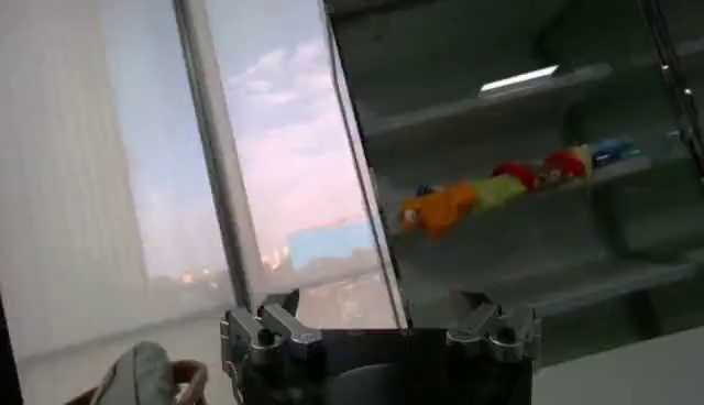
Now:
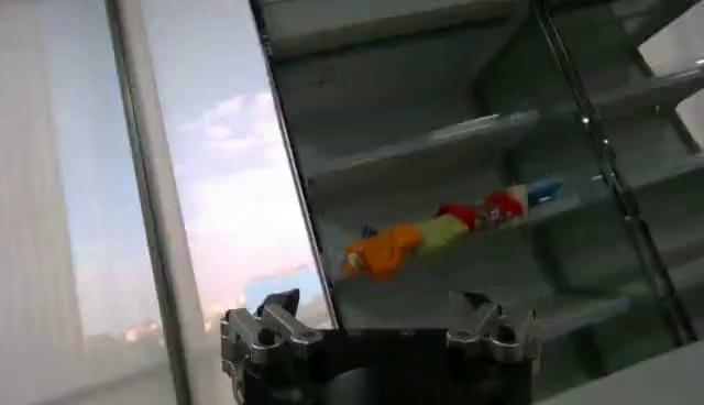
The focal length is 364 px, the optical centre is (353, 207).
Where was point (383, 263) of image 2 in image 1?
[439, 220]
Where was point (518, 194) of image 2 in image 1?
[581, 154]
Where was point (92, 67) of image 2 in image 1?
[155, 22]
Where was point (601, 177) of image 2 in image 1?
[678, 133]
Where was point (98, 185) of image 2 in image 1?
[166, 138]
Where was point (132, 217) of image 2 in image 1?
[197, 168]
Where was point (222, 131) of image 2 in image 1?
[278, 85]
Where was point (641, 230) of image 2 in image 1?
out of view
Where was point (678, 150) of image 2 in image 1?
out of view
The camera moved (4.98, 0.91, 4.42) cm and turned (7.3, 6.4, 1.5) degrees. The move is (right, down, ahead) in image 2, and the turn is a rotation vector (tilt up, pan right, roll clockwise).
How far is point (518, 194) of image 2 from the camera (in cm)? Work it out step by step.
In image 1: (581, 154)
Lens distortion: small
Without the rotation = (581, 154) rotated by (-7.3, -6.4, -1.5) degrees = (525, 198)
Disparity in x = 525 − 518 = 7 px, too small to triangulate
Depth ≈ 118.4 cm
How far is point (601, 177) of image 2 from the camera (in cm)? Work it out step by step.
In image 1: (678, 133)
Lens distortion: small
Without the rotation = (678, 133) rotated by (-7.3, -6.4, -1.5) degrees = (605, 177)
Disparity in x = 605 − 601 = 4 px, too small to triangulate
Depth ≈ 116.3 cm
